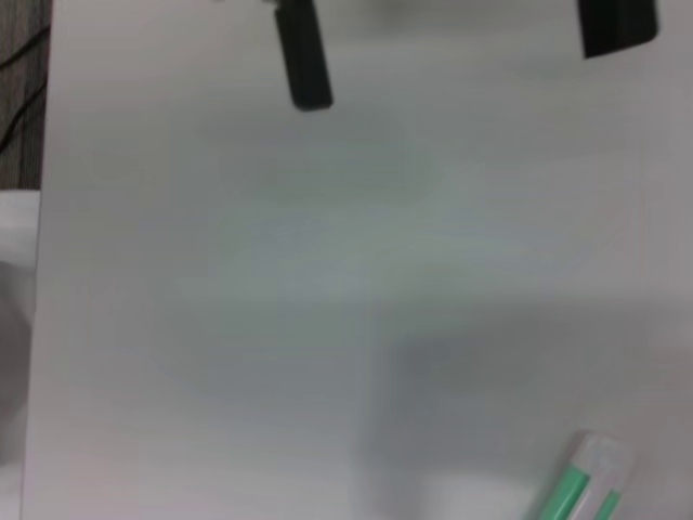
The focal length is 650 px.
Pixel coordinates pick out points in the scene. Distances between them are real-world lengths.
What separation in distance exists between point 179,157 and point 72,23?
0.06 meters

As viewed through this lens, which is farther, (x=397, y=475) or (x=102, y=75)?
(x=102, y=75)

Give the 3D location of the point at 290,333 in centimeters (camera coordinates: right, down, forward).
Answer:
(-2.0, 2.3, 20.8)

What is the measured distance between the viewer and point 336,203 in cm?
21.3

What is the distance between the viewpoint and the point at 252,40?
0.22 m

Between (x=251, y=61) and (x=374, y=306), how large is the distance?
9.3 centimetres

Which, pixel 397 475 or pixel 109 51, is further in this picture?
pixel 109 51

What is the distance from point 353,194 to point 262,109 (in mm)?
43

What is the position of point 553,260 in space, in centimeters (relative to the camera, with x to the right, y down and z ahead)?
(6.2, 0.0, 20.4)

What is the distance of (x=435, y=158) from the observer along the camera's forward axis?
0.21m

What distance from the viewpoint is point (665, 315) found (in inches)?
7.81

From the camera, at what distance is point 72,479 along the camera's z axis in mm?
207

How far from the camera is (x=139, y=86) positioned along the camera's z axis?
225 millimetres

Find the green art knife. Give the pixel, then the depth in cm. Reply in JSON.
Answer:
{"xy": [579, 489], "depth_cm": 19.2}

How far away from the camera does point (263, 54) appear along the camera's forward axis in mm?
223

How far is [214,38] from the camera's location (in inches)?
8.88

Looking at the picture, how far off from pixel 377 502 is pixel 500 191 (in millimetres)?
103
